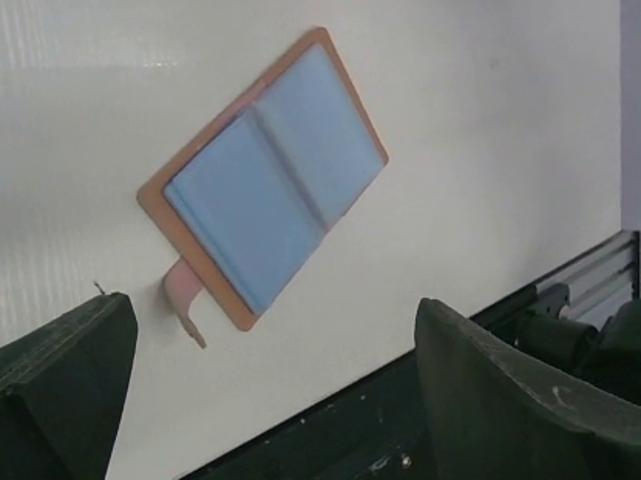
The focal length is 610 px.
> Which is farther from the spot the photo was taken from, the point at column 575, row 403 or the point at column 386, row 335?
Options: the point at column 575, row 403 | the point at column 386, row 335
the point at column 386, row 335
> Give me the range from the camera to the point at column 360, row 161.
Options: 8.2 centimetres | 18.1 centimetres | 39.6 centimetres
39.6 centimetres
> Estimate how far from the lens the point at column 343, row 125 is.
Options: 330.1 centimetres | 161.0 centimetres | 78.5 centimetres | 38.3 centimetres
38.3 centimetres
